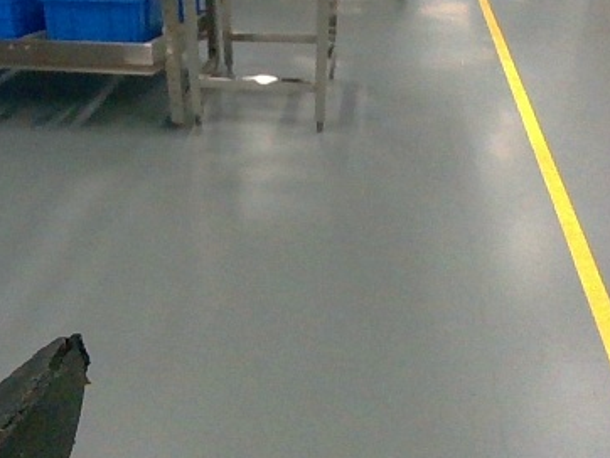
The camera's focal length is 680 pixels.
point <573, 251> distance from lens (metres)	1.9
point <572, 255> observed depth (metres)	1.9
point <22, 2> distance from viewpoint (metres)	2.3
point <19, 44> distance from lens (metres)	2.3
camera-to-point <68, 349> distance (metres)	0.1
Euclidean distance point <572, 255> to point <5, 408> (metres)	1.9
